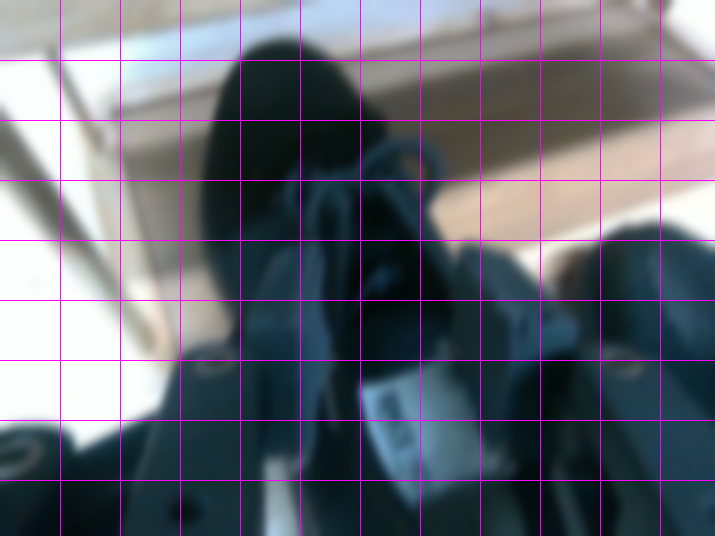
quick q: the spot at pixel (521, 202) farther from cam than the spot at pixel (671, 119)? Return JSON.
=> {"value": false}
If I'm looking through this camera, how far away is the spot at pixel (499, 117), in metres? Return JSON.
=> {"value_m": 0.335}
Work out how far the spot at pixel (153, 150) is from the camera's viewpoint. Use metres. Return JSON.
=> {"value_m": 0.293}
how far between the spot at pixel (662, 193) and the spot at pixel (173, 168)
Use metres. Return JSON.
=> {"value_m": 0.304}
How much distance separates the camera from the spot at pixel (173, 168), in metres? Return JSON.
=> {"value_m": 0.287}
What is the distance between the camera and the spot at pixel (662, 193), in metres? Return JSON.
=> {"value_m": 0.309}
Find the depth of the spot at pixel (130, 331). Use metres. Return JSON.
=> {"value_m": 0.198}
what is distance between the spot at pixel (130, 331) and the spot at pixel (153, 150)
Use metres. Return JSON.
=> {"value_m": 0.140}
